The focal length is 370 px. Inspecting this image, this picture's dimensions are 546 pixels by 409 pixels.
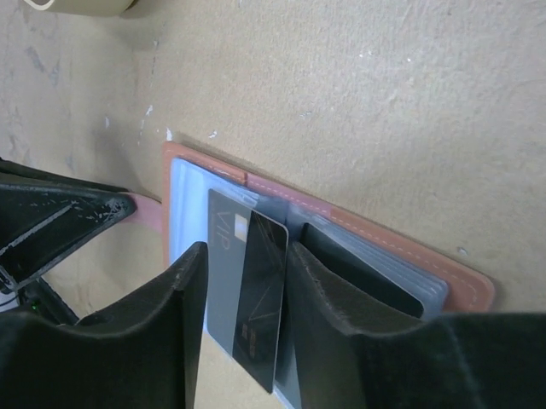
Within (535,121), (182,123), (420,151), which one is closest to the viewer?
(535,121)

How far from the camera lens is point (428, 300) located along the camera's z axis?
0.121m

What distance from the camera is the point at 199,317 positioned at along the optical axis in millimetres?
115

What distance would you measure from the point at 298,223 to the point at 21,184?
15.3 centimetres

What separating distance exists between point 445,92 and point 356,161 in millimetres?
35

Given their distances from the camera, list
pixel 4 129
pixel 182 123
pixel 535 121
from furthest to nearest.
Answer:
pixel 4 129 > pixel 182 123 > pixel 535 121

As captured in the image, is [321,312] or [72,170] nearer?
[321,312]

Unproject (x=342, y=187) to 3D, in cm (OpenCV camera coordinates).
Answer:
(2.6, -0.6, 14.0)

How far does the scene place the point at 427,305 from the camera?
0.121m

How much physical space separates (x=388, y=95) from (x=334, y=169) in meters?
0.032

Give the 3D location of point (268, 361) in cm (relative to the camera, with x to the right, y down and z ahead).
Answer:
(-0.2, 7.1, 16.5)

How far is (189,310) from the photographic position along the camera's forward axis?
0.097 meters

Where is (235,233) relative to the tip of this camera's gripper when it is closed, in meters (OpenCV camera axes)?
(-0.007, -0.004, 0.019)

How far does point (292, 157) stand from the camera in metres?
0.152

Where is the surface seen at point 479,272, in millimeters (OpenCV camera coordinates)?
(63, 21, 116)

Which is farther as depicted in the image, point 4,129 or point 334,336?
point 4,129

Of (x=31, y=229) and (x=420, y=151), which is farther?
(x=31, y=229)

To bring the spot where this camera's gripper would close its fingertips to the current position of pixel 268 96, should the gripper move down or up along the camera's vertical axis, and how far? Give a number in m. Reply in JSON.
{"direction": "up", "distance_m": 0.062}

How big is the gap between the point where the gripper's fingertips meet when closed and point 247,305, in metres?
0.035

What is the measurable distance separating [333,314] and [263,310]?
91 millimetres

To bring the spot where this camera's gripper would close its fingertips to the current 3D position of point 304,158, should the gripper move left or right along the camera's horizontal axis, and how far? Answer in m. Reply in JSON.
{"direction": "right", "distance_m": 0.023}

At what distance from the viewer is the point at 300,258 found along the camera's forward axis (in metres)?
0.121

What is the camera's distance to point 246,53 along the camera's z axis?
15.5cm

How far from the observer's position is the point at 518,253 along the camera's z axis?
108 mm

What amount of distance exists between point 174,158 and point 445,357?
0.594ft

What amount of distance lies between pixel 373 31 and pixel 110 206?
174 millimetres

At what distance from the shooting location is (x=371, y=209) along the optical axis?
13.4cm
